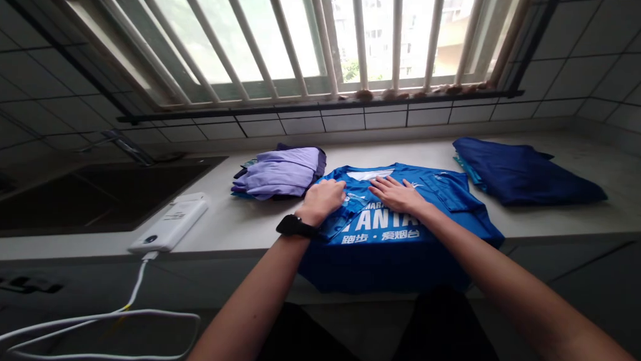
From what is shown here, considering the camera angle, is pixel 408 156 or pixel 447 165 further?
pixel 408 156

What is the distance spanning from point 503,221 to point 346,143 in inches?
23.04

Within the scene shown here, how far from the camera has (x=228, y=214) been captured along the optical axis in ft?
1.640

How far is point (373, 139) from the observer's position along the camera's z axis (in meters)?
0.727

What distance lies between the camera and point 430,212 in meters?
0.321

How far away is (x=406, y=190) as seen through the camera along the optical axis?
417 mm

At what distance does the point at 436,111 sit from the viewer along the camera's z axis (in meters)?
0.602

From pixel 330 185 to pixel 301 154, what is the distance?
0.631 feet

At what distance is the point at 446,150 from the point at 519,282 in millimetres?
507

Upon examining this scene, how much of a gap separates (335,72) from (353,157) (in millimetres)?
342

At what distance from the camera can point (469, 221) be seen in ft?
1.091

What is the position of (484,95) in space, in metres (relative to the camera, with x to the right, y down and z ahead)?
(0.524, -0.365, 0.530)

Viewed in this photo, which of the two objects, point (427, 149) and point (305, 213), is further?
point (427, 149)

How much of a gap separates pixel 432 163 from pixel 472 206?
219mm

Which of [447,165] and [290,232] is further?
[447,165]

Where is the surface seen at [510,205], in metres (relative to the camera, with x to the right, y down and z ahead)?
(0.373, 0.068, 0.325)

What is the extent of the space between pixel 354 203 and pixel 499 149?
414 millimetres

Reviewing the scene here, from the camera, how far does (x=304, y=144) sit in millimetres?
798

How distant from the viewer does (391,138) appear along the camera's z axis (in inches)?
28.03

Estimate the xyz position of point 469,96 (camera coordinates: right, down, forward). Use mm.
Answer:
(480, -363, 544)

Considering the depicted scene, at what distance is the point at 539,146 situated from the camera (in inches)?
19.18
